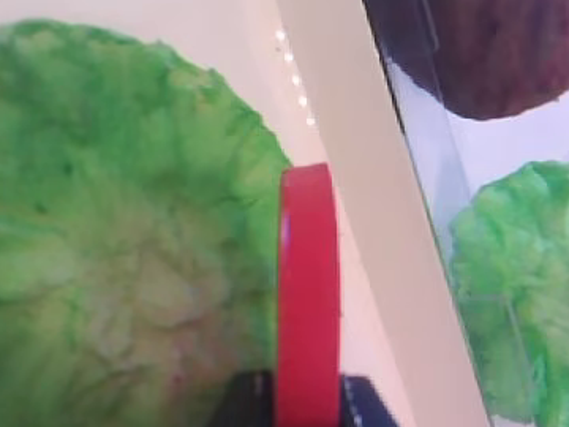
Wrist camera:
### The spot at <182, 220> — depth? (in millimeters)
172

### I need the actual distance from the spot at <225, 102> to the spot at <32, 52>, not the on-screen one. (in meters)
0.047

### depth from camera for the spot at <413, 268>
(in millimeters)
253

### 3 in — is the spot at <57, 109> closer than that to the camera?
No

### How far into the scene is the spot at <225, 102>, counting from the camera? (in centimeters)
18.0

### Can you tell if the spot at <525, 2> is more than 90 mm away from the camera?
Yes

